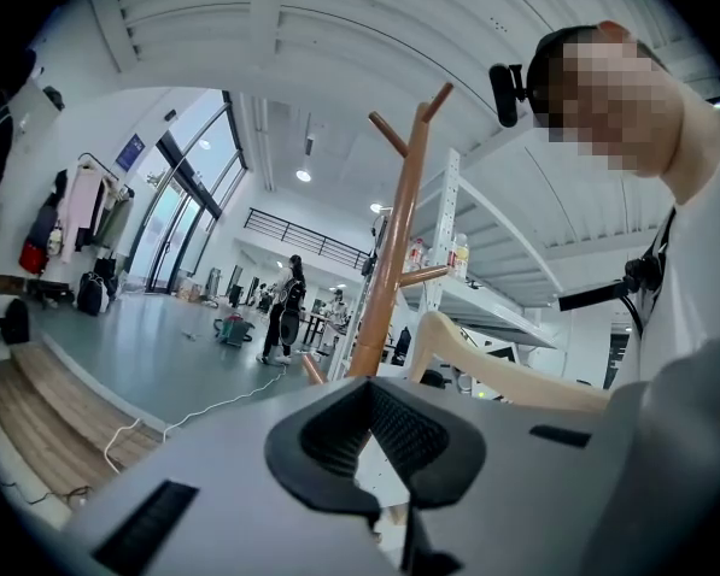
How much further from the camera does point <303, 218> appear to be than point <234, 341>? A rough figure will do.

I'd say 3.9 metres.

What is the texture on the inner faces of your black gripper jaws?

They're covered in a fine, bumpy, grid-like texture.

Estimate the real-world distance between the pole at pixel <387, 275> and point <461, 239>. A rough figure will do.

approx 0.5 metres

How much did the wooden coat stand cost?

I can't tell what the coat stand cost from this photo.

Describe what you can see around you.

I'm in a large, bright indoor space with a white ceiling, tall windows and a railing along an upper level. A brown wooden stand and white metal shelving are in front of me, with a person in a white top close by on the right. Further back, someone is standing on the grey-green floor, and clothes hang on a rack to the left.

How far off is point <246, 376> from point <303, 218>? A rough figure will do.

Somewhere around 5.8 metres.

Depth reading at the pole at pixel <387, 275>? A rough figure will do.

Maybe 0.2 metres.

